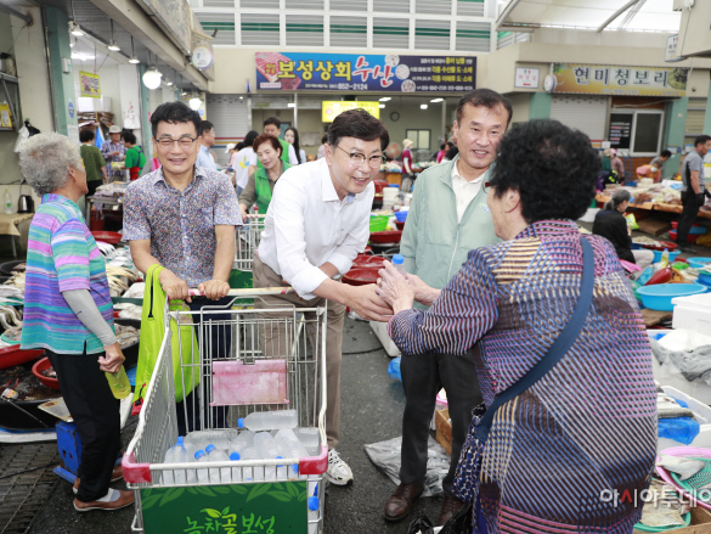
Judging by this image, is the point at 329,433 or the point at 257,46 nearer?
the point at 329,433

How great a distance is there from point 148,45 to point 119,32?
2.33ft

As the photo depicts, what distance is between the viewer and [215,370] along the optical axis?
219 cm

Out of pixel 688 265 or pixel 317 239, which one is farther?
pixel 688 265

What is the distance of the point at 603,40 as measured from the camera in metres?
19.4

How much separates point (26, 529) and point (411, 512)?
1937mm

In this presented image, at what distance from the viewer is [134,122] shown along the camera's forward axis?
42.9 feet

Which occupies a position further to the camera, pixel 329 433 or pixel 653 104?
pixel 653 104

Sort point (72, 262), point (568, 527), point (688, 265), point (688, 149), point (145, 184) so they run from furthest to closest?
point (688, 149) → point (688, 265) → point (145, 184) → point (72, 262) → point (568, 527)

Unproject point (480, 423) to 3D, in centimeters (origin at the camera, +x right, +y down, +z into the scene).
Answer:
(36, 45, 152)

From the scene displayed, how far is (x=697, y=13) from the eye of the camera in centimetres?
1180

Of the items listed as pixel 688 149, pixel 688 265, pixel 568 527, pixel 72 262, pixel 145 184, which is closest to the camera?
pixel 568 527

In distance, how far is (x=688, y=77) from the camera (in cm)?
2013

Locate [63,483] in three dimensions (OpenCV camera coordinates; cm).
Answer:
(-165, 122, 295)

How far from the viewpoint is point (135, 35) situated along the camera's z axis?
28.7ft

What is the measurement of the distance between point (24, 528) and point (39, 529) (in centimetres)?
8

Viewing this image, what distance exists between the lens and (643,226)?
39.5 feet

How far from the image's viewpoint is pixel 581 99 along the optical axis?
20222 millimetres

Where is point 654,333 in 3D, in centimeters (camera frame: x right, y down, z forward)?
(249, 56, 441)

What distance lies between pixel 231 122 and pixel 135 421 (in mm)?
18682

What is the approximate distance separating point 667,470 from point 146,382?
2.46 meters

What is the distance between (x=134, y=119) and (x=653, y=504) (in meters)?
13.6

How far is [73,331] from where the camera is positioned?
2.36 m
